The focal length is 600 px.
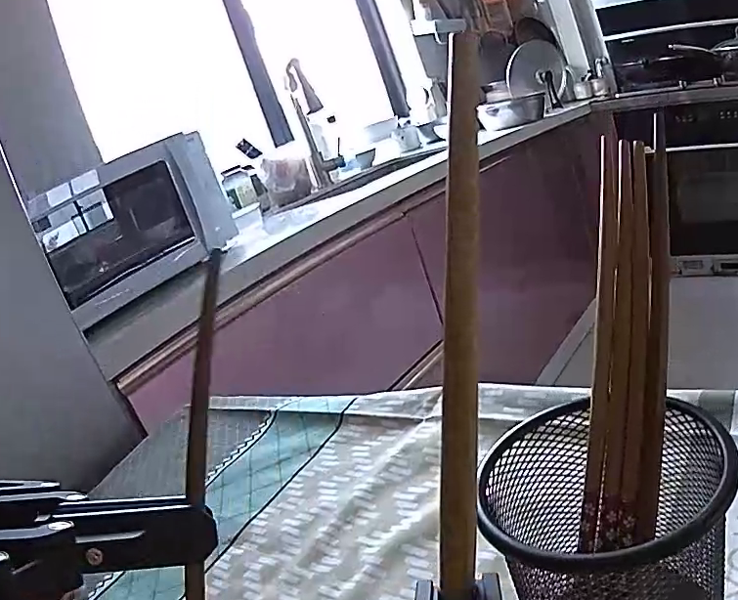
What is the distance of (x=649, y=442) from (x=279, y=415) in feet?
1.297

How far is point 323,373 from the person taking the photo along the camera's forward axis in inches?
41.60

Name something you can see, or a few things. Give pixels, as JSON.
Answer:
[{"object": "floral-ended chopstick", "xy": [459, 362]}, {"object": "mesh holder", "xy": [618, 557]}]

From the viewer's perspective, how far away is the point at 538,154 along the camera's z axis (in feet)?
6.166

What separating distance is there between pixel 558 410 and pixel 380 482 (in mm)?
192

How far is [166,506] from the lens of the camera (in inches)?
6.82

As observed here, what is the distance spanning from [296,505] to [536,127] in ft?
5.401

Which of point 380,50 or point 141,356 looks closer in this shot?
point 141,356

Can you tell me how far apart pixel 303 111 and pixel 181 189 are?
65.6cm

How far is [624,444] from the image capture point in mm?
197

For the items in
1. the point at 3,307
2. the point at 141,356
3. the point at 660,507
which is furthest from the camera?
the point at 141,356

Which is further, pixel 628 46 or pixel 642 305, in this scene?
pixel 628 46

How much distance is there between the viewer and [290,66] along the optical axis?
61.64 inches

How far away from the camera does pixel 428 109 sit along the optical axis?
2.389 meters

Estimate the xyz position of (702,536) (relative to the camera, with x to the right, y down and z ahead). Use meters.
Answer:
(0.091, 0.061, 0.136)

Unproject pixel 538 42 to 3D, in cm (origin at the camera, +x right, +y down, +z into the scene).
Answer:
(62.9, -108.0, 222.4)

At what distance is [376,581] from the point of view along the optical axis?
295mm

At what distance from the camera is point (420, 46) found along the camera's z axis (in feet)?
7.750
